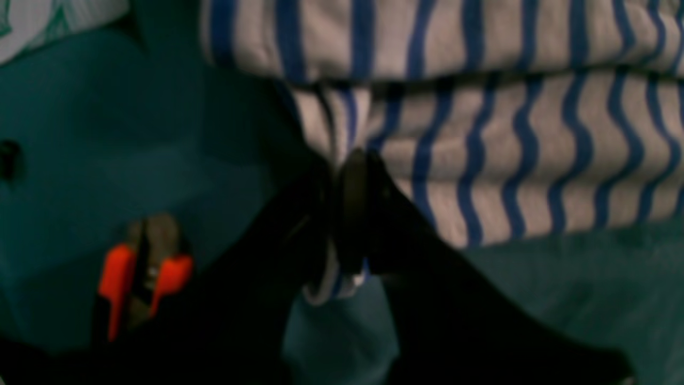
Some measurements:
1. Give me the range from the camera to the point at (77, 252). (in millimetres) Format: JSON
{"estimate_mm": 120}
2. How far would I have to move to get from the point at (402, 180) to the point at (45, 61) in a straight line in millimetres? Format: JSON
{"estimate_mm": 132}
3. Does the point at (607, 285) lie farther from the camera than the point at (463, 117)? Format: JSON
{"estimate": true}
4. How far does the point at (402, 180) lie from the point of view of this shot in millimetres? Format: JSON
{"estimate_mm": 115}
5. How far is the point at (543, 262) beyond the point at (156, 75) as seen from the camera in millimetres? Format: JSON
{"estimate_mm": 29}
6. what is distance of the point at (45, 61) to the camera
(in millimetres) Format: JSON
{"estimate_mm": 96}
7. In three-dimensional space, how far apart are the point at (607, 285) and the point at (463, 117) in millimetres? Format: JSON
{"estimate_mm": 110}
